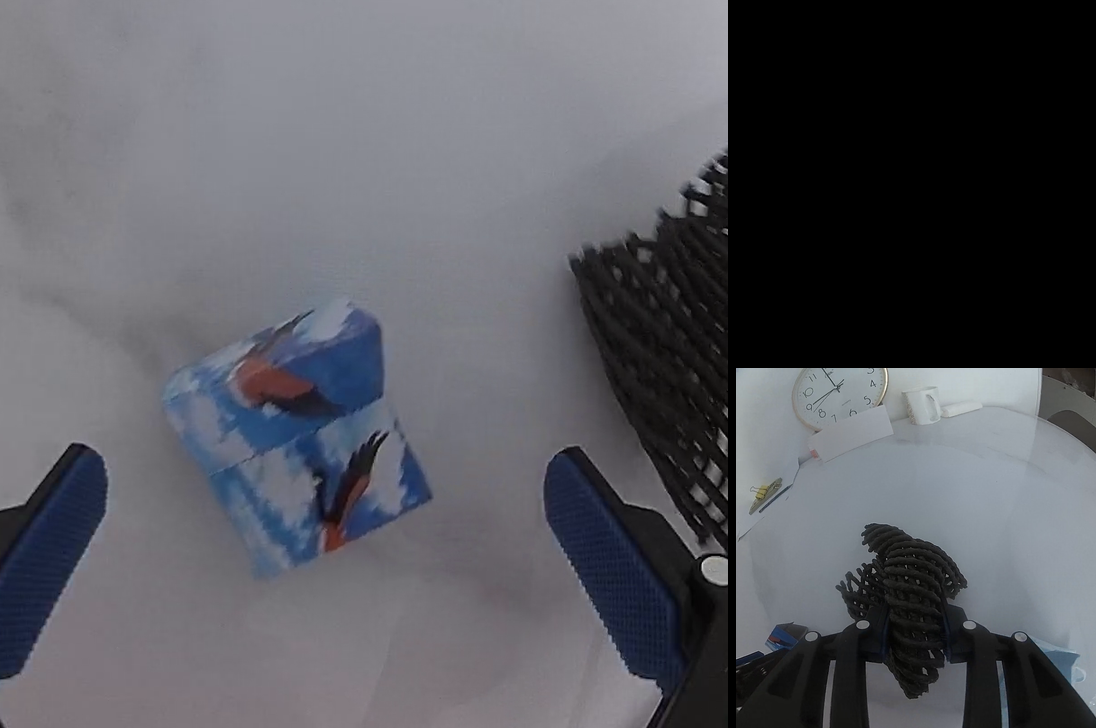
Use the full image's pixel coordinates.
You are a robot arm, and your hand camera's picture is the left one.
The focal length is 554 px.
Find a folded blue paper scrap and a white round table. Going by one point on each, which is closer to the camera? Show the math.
Folded blue paper scrap: at (297, 433), depth ≈ 13.1 cm
White round table: at (243, 81), depth ≈ 16.4 cm
Compare the depths: 13.1 < 16.4
Answer: folded blue paper scrap
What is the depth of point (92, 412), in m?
0.146
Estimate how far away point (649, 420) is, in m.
0.159
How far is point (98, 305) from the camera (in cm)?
14.9
